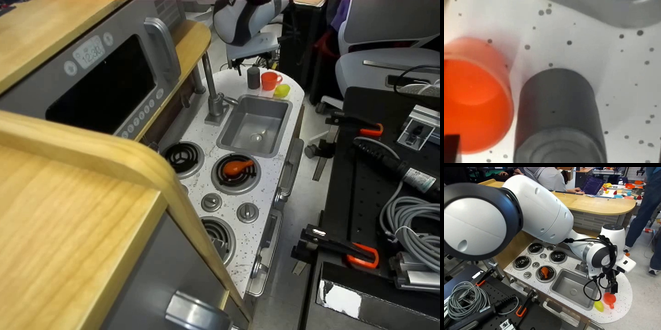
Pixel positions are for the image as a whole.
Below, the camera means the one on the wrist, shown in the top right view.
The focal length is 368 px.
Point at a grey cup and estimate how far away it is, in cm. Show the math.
Location: (558, 124)
Endpoints: (514, 139), (601, 128)
Size in pixels = sqrt((601 - 514)^2 + (139 - 128)^2) = 88 px
Physical size ≈ 4.0 cm
Depth = focal length * physical size / size in pixels = 368 * 4.0 / 88 = 16.7 cm
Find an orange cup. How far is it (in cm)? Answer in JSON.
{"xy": [457, 96], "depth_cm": 22.1}
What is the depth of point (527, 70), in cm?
21.1
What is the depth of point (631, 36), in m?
0.193
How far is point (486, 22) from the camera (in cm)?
19.9
